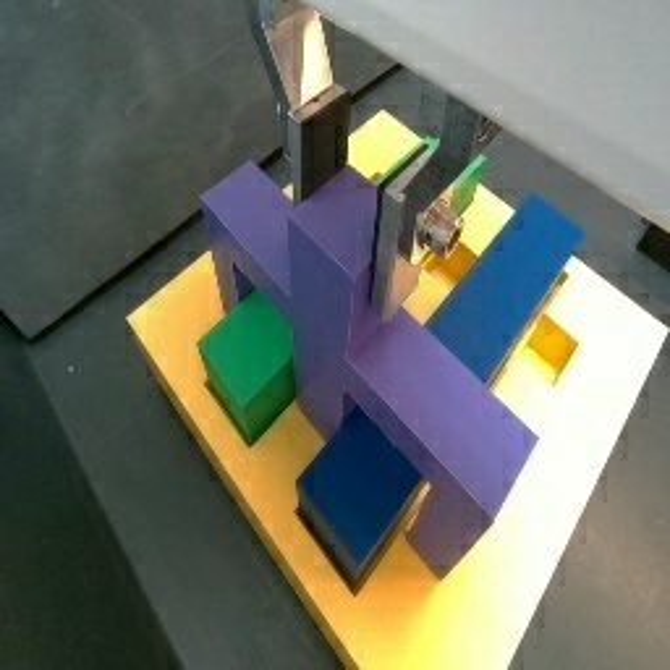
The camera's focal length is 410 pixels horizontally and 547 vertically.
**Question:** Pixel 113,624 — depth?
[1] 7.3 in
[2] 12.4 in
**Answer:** [1]

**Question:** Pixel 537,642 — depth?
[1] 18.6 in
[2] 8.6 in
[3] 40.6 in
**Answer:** [2]

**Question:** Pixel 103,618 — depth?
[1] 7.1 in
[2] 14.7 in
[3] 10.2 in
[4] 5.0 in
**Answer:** [1]

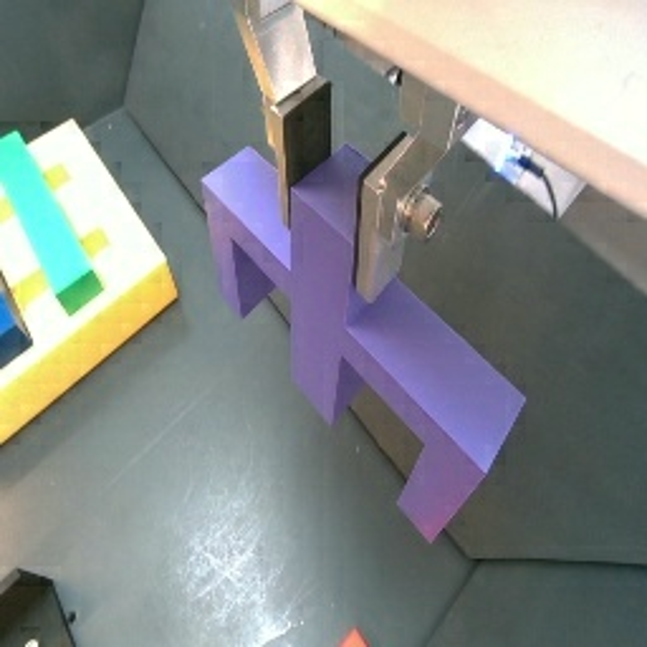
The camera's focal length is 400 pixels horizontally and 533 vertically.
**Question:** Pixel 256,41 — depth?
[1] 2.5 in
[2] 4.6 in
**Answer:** [2]

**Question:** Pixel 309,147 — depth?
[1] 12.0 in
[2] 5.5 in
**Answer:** [2]

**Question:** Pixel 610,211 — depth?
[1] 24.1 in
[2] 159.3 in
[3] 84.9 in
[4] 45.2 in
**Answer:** [1]

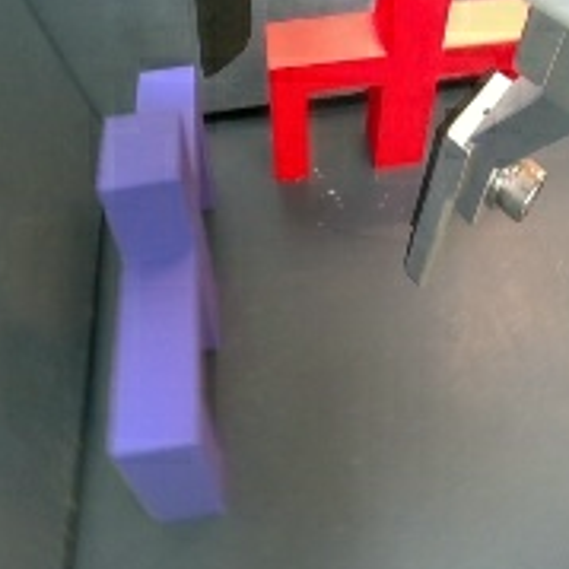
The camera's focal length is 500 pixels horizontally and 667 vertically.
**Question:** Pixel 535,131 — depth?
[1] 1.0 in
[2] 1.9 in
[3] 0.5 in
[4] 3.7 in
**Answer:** [4]

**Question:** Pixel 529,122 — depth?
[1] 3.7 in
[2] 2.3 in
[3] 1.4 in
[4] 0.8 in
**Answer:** [1]

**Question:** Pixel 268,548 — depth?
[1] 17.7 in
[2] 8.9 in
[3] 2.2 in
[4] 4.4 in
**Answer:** [2]

